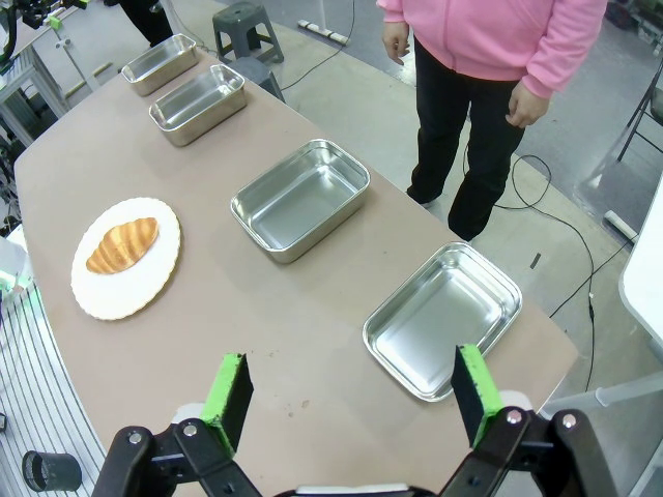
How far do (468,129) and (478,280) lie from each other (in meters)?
1.633

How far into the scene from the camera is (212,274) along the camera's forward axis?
530 mm

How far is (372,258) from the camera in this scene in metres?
0.519

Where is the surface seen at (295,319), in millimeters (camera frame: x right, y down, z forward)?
(-48, 83, 489)

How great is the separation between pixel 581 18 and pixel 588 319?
1.265m

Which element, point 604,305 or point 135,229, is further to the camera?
point 604,305

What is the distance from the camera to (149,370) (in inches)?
18.52

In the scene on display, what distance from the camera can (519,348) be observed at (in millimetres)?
443

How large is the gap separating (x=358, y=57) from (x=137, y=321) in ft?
7.319

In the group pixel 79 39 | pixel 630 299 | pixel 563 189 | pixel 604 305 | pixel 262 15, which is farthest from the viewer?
pixel 79 39

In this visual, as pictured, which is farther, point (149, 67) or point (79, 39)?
point (79, 39)

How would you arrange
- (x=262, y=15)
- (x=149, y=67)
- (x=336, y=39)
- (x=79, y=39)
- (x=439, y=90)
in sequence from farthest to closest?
(x=79, y=39)
(x=336, y=39)
(x=262, y=15)
(x=439, y=90)
(x=149, y=67)

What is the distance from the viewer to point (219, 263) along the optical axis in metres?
0.537

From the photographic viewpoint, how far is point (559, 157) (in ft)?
5.503

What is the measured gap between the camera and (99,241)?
56.5 centimetres

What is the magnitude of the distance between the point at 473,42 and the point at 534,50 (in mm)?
128

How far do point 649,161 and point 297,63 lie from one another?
2335mm

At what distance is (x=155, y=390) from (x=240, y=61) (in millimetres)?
1546

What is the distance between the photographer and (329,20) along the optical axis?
2.410 meters

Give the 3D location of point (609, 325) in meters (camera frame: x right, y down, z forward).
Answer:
(1.192, 0.297, 1.270)

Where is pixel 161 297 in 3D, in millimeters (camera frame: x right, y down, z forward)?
(-257, 62, 520)

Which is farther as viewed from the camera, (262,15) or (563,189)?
(262,15)

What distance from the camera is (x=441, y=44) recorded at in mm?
716
